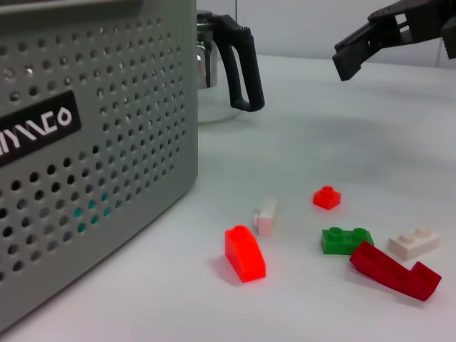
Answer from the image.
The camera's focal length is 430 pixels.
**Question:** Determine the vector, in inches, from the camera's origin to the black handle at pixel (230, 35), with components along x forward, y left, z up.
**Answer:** (18.6, -0.3, 5.9)

